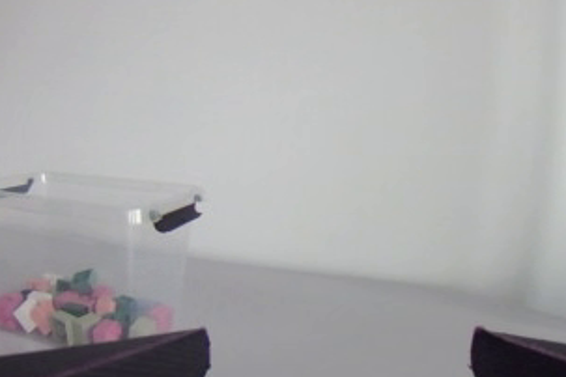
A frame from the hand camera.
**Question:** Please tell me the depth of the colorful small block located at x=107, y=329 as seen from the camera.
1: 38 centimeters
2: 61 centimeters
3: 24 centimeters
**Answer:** 1

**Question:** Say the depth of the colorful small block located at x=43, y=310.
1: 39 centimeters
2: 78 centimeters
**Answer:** 1

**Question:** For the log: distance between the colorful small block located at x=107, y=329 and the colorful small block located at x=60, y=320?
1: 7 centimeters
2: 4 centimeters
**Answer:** 1

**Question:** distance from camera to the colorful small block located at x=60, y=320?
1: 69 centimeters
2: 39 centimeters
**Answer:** 2

